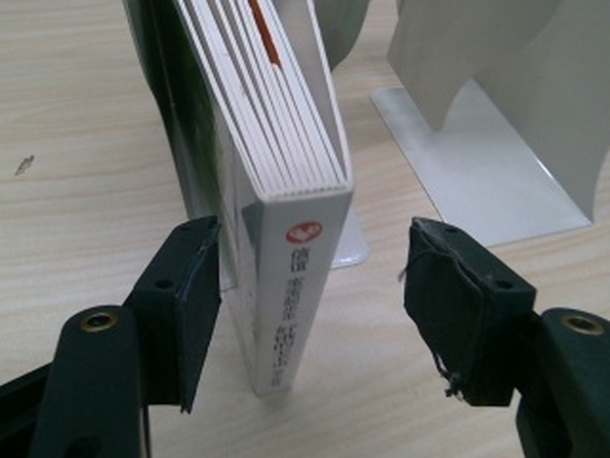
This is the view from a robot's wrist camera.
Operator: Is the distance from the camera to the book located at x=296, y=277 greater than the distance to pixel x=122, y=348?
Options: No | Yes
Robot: Yes
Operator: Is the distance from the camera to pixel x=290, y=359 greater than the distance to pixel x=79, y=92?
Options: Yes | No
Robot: No
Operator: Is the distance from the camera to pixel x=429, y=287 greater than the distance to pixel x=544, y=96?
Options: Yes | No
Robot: No
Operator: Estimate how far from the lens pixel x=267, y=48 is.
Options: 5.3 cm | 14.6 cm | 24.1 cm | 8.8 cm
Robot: 8.8 cm
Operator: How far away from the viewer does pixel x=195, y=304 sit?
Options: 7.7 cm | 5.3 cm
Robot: 7.7 cm
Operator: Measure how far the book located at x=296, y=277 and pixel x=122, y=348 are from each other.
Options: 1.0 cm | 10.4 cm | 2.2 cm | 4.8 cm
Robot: 4.8 cm
